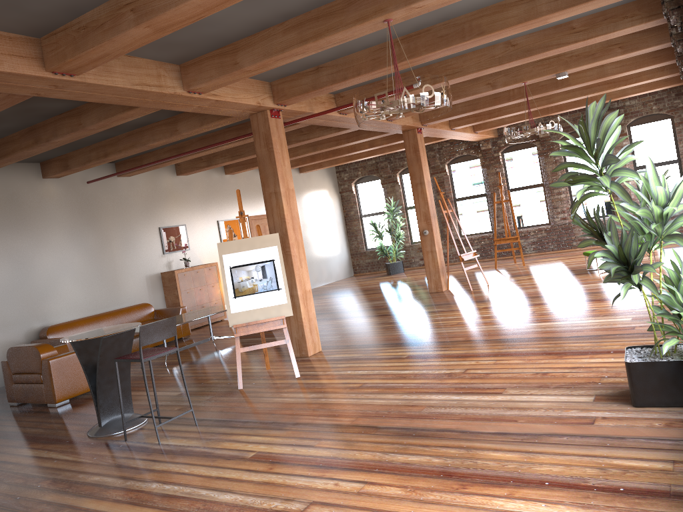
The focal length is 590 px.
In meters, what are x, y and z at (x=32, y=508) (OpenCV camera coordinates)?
(-2.07, 1.87, 3.96)

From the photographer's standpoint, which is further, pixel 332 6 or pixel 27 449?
pixel 27 449

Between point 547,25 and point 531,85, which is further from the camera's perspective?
point 531,85

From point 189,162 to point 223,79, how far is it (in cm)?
660

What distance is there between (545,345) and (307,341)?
111 inches

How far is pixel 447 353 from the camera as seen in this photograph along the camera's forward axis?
20.7 feet

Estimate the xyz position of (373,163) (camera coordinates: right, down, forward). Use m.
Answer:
(0.93, -1.86, 16.92)

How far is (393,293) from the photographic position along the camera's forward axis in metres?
12.1

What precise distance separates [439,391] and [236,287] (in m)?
2.58

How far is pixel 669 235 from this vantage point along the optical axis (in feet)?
12.0

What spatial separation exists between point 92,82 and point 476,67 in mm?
4493

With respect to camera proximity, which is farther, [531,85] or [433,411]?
[531,85]

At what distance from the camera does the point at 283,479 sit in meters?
3.74

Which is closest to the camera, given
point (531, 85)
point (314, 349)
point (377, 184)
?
point (314, 349)

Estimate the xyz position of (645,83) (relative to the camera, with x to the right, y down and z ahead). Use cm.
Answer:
(537, -258, 1044)

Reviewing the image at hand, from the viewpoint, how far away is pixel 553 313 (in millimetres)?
7421

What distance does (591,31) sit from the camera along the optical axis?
6.61 metres

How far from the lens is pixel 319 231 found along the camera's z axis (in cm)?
1646

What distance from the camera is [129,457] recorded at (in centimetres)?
467

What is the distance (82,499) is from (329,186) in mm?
13629

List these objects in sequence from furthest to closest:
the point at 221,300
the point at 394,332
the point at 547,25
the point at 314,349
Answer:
1. the point at 221,300
2. the point at 394,332
3. the point at 314,349
4. the point at 547,25

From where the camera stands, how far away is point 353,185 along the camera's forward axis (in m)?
17.4

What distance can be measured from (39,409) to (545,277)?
8174 mm
